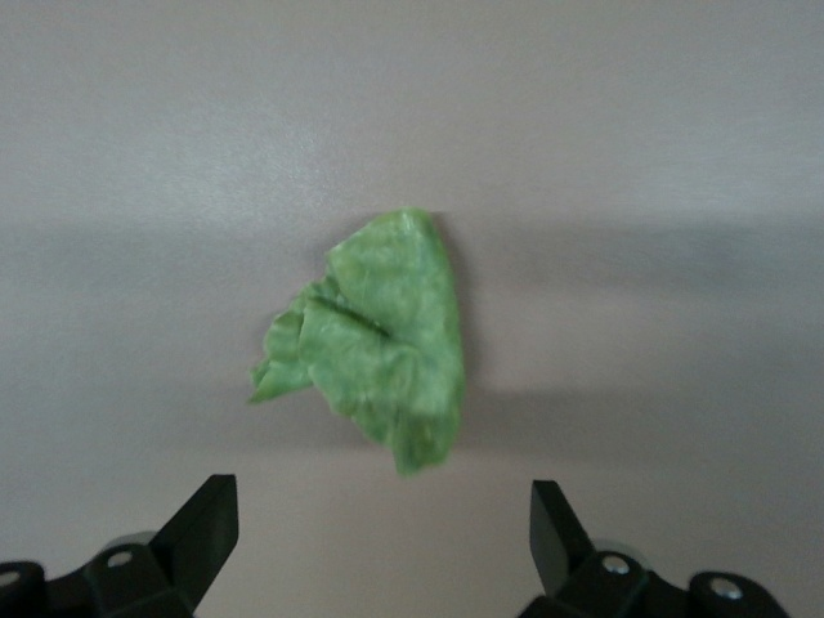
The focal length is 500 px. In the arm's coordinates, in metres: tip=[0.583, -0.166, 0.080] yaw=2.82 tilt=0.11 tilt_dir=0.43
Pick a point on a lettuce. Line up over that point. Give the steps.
Lettuce: at (372, 337)
Where the gripper would land: (404, 427)
Error right in the image ≈ -0.014 m
Error up in the image ≈ 0.041 m
Image right, in the arm's axes = (cos(yaw), sin(yaw)) = (cos(2.82), sin(2.82)) = (-0.949, 0.316)
Image up, in the arm's axes = (-sin(yaw), cos(yaw)) = (-0.316, -0.949)
Move = error right × image right + error up × image up = -0.014 × (-0.949, 0.316) + 0.041 × (-0.316, -0.949) = (0.000, -0.043) m
Goal = tip + move = (0.583, -0.166) + (0.000, -0.043) = (0.583, -0.209) m
Length of the move = √(0.000² + (-0.043)²) = 0.043 m
Lined up to begin with (within 0.02 m)? 0.043 ≥ 0.02, so no
